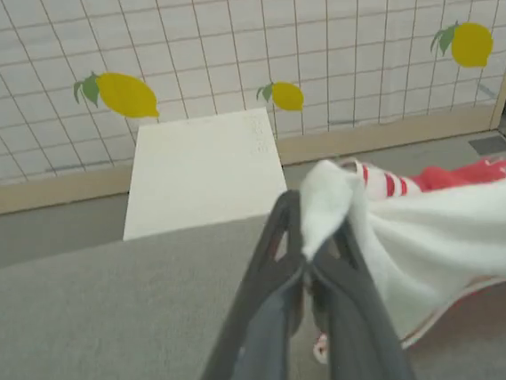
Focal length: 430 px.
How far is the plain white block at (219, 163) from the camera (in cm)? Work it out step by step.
Actual size ≈ 22.4 cm
Edges: (130, 180), (278, 153)
Size in the image = √((278 − 130)² + (180 − 153)²) = 150 px
Depth = focal length × actual size / size in the image = 430 × 22.4 / 150 = 64.2 cm
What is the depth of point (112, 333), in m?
0.214
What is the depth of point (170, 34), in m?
0.643
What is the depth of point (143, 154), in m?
0.685
